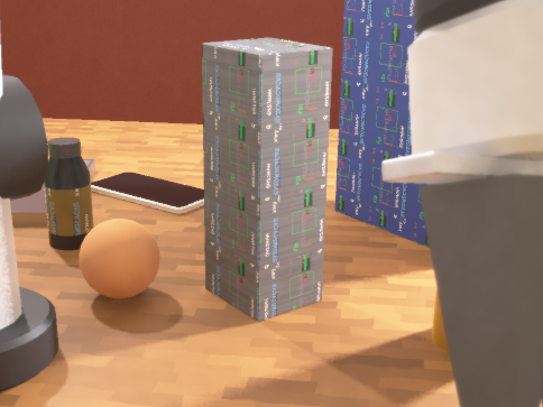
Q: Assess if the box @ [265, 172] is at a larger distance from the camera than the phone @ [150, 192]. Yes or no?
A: no
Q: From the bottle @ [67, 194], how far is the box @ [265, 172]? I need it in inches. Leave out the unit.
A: 9.6
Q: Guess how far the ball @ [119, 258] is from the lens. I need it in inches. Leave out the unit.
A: 24.2
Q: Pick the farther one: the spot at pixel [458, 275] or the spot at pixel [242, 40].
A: spot at pixel [242, 40]
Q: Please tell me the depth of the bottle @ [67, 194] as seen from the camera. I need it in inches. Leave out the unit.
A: 28.8
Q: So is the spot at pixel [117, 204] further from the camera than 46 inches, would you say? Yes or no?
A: no
